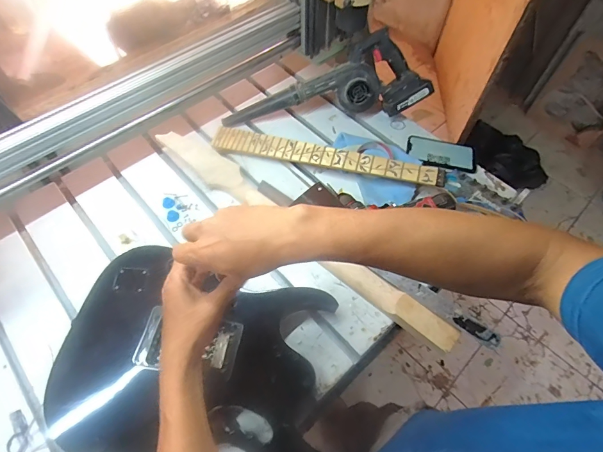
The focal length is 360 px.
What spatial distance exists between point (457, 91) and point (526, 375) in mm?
1309

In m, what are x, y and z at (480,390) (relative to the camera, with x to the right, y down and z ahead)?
(0.637, 0.587, 1.298)

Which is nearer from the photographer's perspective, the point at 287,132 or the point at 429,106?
the point at 287,132

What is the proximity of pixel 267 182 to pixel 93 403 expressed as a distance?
48.4 cm

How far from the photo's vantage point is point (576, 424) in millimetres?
260

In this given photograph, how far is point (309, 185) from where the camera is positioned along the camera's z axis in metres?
0.77

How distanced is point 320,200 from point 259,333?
11.18 inches

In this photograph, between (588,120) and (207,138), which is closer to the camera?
(207,138)

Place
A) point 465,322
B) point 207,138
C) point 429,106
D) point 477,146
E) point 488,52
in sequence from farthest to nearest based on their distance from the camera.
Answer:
point 429,106, point 477,146, point 488,52, point 207,138, point 465,322

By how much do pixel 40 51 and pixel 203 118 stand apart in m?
0.59

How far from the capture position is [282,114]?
89.2 centimetres

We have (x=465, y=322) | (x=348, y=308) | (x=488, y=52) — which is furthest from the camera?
(x=488, y=52)

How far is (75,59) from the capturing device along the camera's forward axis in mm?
1059

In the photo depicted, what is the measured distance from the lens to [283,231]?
1.123ft

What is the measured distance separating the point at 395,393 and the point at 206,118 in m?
1.10

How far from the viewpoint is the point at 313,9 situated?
28.93 inches

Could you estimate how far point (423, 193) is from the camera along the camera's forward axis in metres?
0.78

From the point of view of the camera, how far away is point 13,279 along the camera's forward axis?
66.6 cm

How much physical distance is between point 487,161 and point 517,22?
2.000 ft

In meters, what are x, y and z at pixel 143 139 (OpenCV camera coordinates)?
(-0.362, -0.198, 0.837)

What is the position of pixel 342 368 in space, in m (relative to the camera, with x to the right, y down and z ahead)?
(0.067, 0.231, 0.593)

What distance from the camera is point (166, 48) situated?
3.055 ft

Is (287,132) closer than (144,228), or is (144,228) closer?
(144,228)
